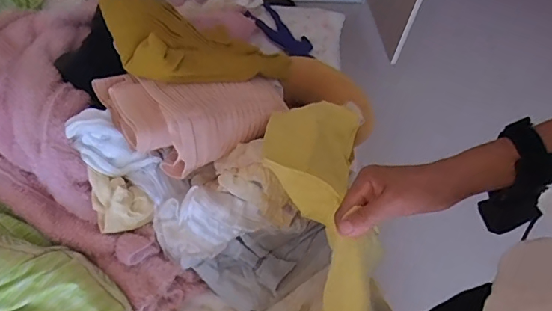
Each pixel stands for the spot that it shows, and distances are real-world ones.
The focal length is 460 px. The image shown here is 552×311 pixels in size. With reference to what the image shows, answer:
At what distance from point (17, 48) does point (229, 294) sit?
54.3 cm

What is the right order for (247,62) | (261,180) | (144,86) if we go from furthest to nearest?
(247,62) > (144,86) > (261,180)

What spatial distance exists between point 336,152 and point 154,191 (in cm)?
29.1

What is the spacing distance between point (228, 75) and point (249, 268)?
0.33 m

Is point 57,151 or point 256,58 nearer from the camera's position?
point 57,151

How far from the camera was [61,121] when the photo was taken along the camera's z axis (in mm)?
678

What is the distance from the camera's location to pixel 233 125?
712mm

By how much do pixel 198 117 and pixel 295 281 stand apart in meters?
0.31

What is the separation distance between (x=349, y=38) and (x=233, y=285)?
1288mm

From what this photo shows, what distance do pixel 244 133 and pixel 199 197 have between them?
125 mm

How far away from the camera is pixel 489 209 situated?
43.5cm

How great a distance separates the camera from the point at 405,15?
1406mm

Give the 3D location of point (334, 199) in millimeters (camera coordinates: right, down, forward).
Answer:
(67, 51, 522)

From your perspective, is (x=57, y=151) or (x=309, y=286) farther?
(x=309, y=286)

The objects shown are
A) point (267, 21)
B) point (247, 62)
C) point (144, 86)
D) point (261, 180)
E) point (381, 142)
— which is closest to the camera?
point (261, 180)

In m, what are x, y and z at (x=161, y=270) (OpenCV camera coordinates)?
(-0.174, 0.175, 0.696)

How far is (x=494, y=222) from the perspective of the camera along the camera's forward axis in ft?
1.43

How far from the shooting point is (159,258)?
2.331 feet

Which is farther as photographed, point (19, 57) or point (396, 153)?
point (396, 153)

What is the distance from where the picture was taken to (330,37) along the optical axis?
100.9 cm

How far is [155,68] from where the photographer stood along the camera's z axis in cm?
69.7

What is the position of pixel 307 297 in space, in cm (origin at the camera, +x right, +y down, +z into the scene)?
(5.2, 23.2, 74.6)

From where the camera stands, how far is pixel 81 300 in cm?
59.5
